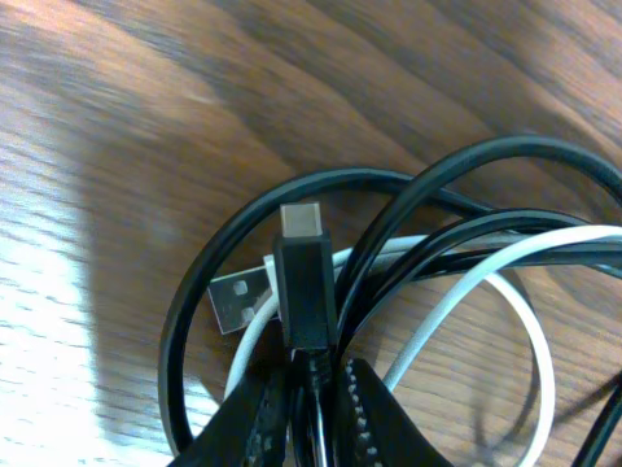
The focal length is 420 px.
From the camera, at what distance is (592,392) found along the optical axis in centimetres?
12.0

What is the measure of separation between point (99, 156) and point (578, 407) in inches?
5.53

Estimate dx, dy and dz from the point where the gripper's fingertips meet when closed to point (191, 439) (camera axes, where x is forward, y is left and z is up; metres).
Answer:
(0.000, 0.026, -0.013)

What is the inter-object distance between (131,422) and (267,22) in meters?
0.09

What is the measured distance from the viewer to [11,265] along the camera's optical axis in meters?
0.08

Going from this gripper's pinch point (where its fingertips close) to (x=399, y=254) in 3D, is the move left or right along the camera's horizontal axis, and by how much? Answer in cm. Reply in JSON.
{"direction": "right", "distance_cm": 2.1}

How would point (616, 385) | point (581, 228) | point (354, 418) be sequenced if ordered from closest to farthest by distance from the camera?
point (354, 418) < point (581, 228) < point (616, 385)

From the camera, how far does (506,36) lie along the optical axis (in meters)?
0.09

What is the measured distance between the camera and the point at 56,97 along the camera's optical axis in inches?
3.01

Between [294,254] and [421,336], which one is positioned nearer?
[294,254]

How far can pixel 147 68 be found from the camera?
7.8 cm

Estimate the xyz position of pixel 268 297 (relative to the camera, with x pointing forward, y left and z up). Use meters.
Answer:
(0.090, 0.009, -0.014)

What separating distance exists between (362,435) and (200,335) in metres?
0.04

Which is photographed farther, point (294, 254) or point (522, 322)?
point (522, 322)

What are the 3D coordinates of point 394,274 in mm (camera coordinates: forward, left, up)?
(92, -18, -9)

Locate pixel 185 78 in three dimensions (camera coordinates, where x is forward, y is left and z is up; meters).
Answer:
(0.080, 0.024, 0.029)

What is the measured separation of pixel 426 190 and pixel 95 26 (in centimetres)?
7.0

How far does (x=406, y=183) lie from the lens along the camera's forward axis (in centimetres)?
9.1

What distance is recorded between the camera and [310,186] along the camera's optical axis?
86 millimetres

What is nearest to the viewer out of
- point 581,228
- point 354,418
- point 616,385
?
point 354,418

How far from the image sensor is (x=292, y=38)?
82 millimetres

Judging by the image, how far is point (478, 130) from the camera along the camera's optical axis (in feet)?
0.31

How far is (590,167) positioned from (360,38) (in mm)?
62

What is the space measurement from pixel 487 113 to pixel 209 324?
3.04 inches

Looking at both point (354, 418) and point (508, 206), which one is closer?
point (354, 418)

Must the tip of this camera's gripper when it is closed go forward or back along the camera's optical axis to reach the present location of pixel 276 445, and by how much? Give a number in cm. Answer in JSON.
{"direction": "back", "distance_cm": 1.7}

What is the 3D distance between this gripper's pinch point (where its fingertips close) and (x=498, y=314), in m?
0.05
